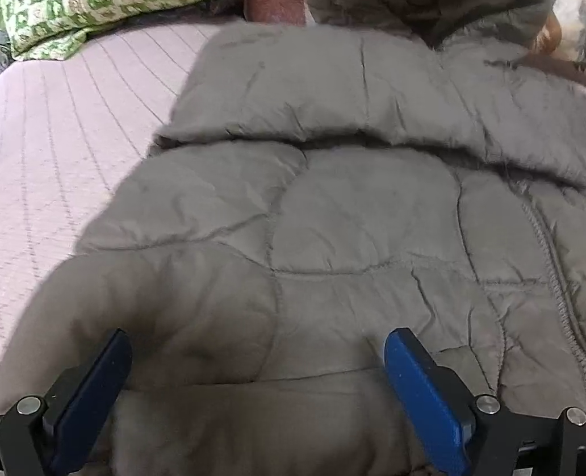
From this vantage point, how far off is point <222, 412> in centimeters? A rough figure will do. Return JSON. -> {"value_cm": 10}
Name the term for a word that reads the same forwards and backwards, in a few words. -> A palindrome
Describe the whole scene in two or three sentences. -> A quilted grey item that looks like a padded garment fills most of the view, with a folded section across its upper part. It lies on a pale surface covered in small dots, and something with a green and white pattern shows at the top left. Two dark gripper fingers with blue edges reach in from the bottom of the picture.
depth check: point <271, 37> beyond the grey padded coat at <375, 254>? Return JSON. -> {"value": true}
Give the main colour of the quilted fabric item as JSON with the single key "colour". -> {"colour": "grey"}
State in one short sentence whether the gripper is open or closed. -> The gripper is open, with its two fingers set wide apart.
